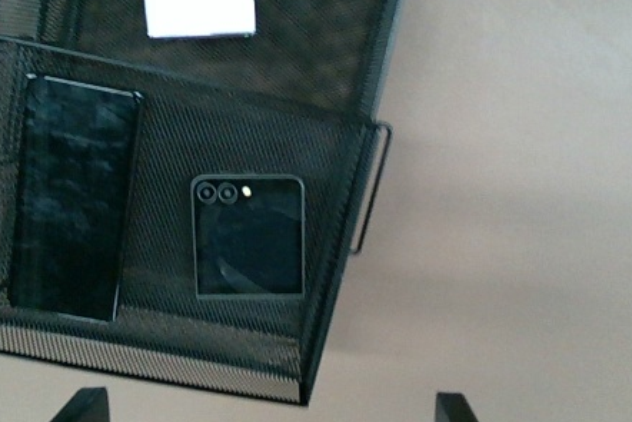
**To get the small squarish black phone located at column 248, row 235 sliding away from the long black slab phone located at column 70, row 199, which side of it do I hit, left or right, camera view?**
left

**To bring the small squarish black phone located at column 248, row 235 into the middle of the view after focusing on the long black slab phone located at column 70, row 199, should I tell the operator to pan right or left?**
right

